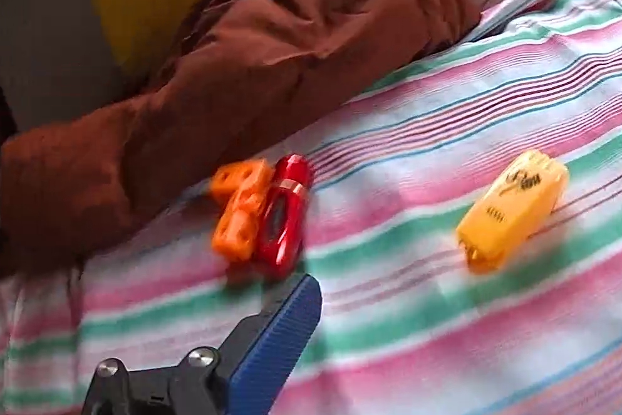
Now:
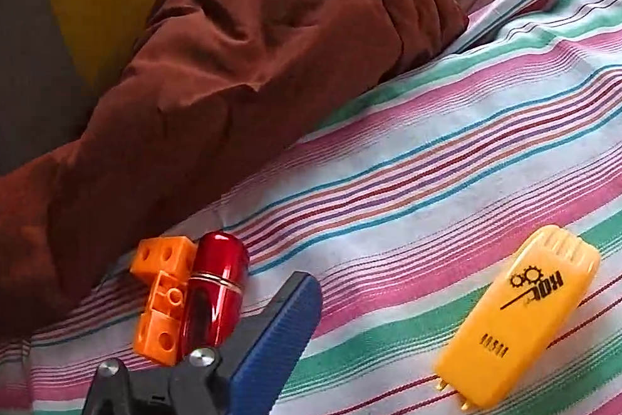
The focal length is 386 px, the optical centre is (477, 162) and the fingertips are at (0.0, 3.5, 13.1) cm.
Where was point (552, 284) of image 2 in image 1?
[533, 181]
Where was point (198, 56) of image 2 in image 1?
[272, 30]
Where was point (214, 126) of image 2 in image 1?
[288, 83]
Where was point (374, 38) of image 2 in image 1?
[409, 27]
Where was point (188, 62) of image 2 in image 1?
[264, 34]
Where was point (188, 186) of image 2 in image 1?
[262, 128]
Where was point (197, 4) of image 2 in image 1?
out of view
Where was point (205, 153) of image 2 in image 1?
[279, 103]
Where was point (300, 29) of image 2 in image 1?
[353, 15]
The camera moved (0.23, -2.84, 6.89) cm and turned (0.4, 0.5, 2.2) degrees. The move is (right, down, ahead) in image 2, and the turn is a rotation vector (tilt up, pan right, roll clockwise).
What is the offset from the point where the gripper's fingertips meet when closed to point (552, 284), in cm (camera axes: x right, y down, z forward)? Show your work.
Match in image 1: (533, 181)
Lens distortion: too large to triangulate
Depth ≈ 11.3 cm
Right of the camera ≈ 2.3 cm
Down from the camera ≈ 3.8 cm
Offset = (right, down, depth) - fingertips = (2.3, 3.8, 11.3) - (0.0, 3.5, 13.1) = (2.3, 0.3, -1.8) cm
Between the fingers? maybe
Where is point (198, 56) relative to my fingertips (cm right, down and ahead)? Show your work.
Match in image 1: (272, 30)
Lens distortion: too large to triangulate
Depth ≈ 16.7 cm
Right of the camera ≈ -15.5 cm
Down from the camera ≈ -5.9 cm
Offset = (right, down, depth) - fingertips = (-15.5, -5.9, 16.7) - (0.0, 3.5, 13.1) = (-15.5, -9.4, 3.6) cm
Between the fingers? no
